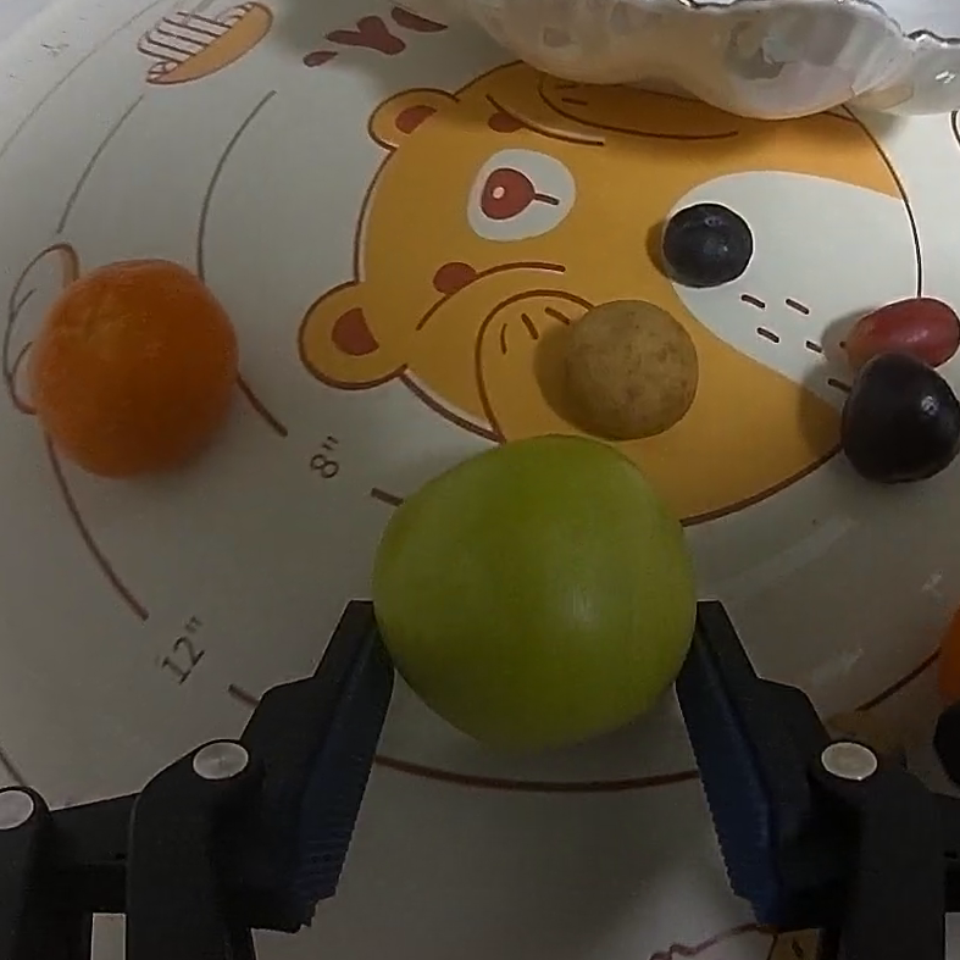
Q: Check whether the round green apple located at [531, 582] measures more than 58 mm from side to side.
A: No
Q: farther from camera: the round green apple located at [531, 582] or the dark fruit located at [904, 422]?
A: The dark fruit
